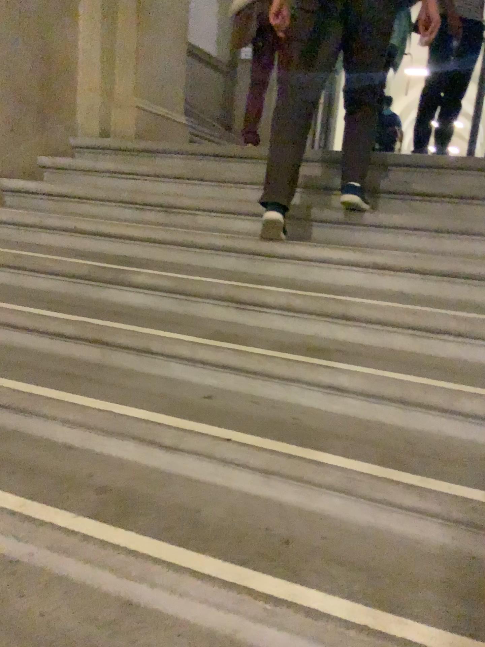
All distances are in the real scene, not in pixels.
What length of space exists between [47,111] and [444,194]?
2.43 m

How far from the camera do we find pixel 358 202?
2357 millimetres

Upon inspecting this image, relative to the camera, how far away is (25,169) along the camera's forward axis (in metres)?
3.12

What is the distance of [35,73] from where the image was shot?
321 cm

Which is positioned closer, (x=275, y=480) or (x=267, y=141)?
(x=275, y=480)

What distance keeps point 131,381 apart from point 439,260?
1.26 meters

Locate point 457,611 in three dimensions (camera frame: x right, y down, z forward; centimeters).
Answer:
(43, 59, 107)

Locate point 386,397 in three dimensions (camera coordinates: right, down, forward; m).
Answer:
(0.43, 0.24, 1.59)

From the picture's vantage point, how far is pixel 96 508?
1318mm

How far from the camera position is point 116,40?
3.57m

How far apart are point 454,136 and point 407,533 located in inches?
128

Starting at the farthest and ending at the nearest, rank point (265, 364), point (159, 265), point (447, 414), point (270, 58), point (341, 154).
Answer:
point (270, 58) > point (341, 154) > point (159, 265) > point (265, 364) > point (447, 414)

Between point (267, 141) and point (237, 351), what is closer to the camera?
point (237, 351)

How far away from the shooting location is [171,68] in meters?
4.12

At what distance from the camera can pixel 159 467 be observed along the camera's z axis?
1.52m

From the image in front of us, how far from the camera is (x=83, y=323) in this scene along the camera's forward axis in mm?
1973

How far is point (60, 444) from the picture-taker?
162 centimetres

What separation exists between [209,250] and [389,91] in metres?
2.09

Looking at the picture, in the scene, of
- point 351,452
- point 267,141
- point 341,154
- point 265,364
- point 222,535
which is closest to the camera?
point 222,535

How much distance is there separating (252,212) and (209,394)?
119cm

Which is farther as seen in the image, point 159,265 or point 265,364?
point 159,265

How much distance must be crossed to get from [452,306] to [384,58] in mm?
1123

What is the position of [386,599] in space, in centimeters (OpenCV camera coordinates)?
(30, 58, 109)
